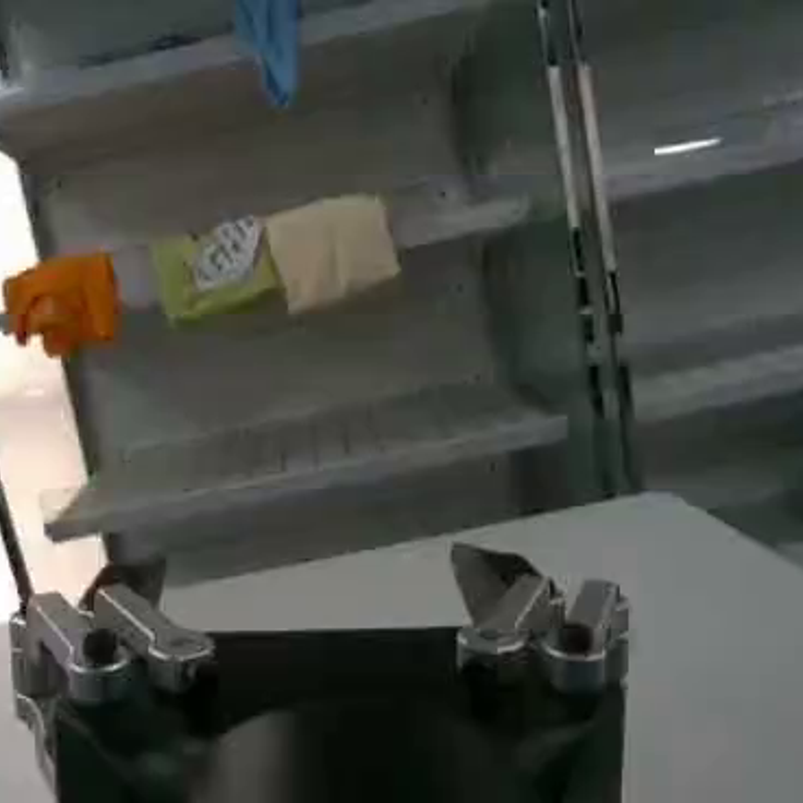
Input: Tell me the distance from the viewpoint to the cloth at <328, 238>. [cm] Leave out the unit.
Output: 115.5
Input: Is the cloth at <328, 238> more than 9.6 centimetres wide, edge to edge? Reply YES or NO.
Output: YES
